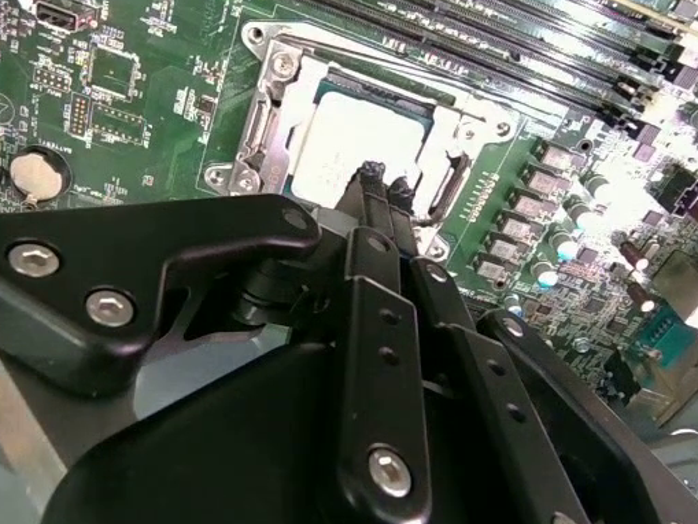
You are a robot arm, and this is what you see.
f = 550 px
1. please estimate depth for the cpu seen at (342, 141)
A: 41cm
B: 19cm
B
2. please estimate depth for the surface at (505, 14)
A: 11cm
B: 18cm
B
3. please estimate depth for the surface at (469, 286)
A: 33cm
B: 24cm
C: 17cm
D: 47cm
B
